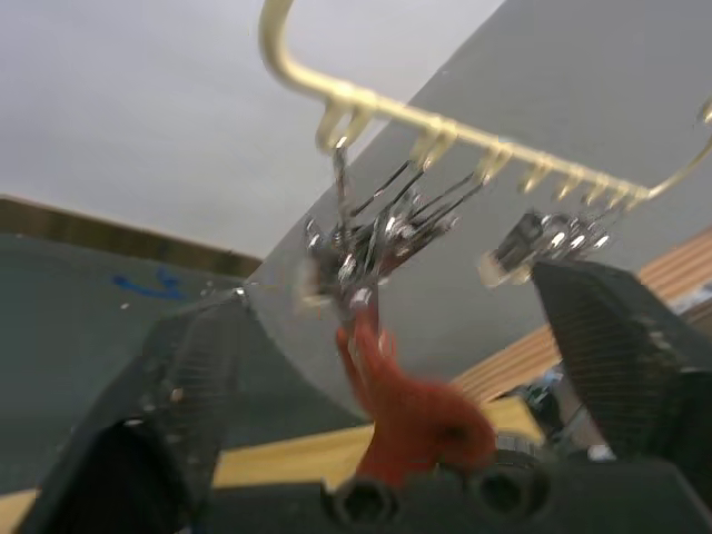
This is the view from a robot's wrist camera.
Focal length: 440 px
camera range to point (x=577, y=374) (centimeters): 8.6
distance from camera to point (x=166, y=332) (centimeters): 8.1
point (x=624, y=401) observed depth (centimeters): 7.4
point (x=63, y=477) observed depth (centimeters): 6.0
